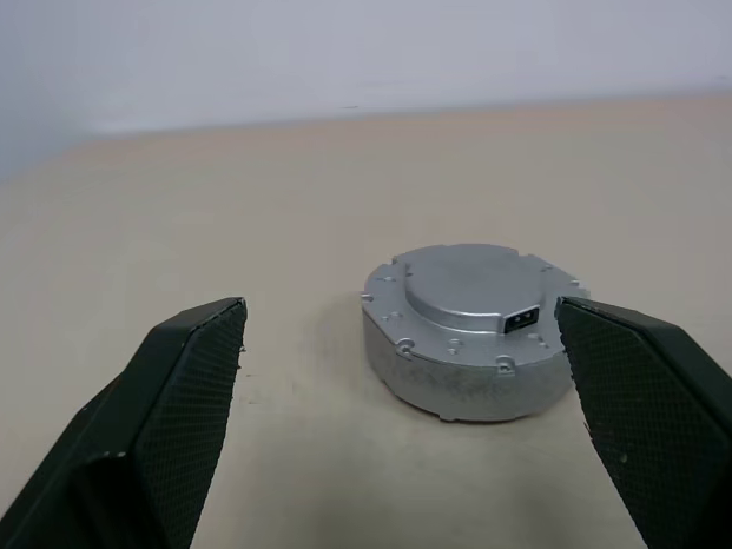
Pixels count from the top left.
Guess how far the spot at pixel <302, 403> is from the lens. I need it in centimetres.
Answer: Depth: 19cm.
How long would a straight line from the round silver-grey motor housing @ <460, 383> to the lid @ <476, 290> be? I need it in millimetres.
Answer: That's roughly 37mm.
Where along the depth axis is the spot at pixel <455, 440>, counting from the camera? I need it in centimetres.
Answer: Around 17cm.
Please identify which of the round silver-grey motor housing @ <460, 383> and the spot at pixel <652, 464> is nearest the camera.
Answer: Looks like the spot at pixel <652, 464>.
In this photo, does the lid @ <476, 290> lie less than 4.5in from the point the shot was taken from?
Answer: no
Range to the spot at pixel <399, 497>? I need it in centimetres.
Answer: 15cm.
